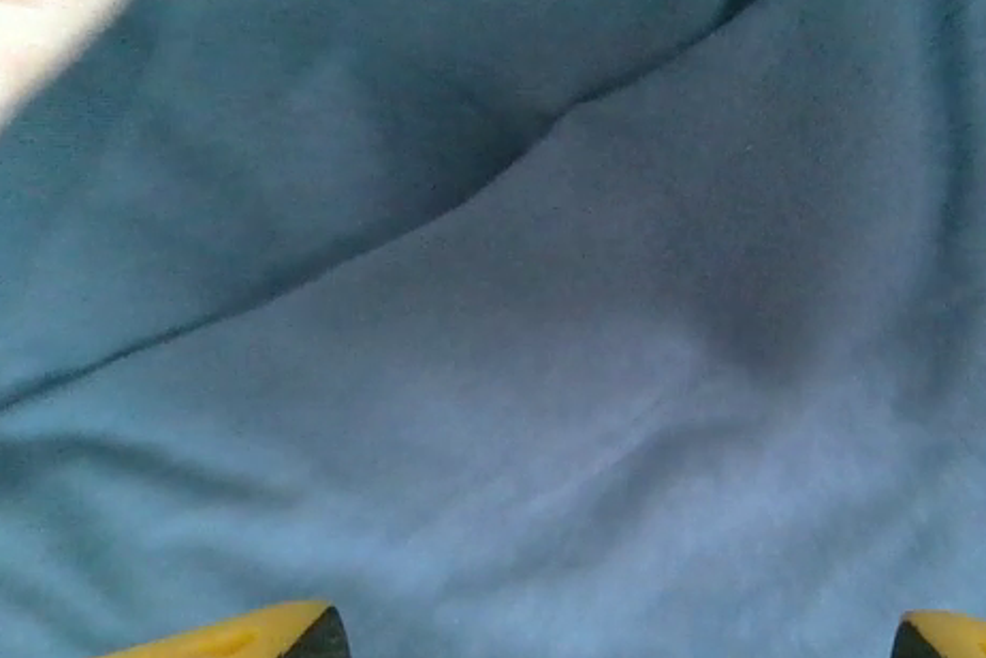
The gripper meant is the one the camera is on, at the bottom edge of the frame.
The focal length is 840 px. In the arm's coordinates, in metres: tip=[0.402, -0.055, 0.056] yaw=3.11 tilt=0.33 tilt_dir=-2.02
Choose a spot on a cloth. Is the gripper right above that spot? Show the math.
Cloth: pixel (637, 259)
Going straight down, the gripper lands at: (577, 504)
Error right in the picture ≈ 0.010 m
Error up in the picture ≈ 0.040 m
Picture right, in the arm's axes = (cos(yaw), sin(yaw)) = (cos(3.11), sin(3.11)) = (-1.000, 0.032)
Picture up, in the arm's axes = (-sin(yaw), cos(yaw)) = (-0.032, -1.000)
Move = error right · picture right + error up · picture up = 0.010 · (-1.000, 0.032) + 0.040 · (-0.032, -1.000) = (-0.011, -0.040) m
New position = tip + move = (0.402, -0.055) + (-0.011, -0.040) = (0.391, -0.095) m
Distance to move = √((-0.011)² + (-0.040)²) = 0.041 m
Lined up (within 0.02 m)? 0.041 ≥ 0.02, so no
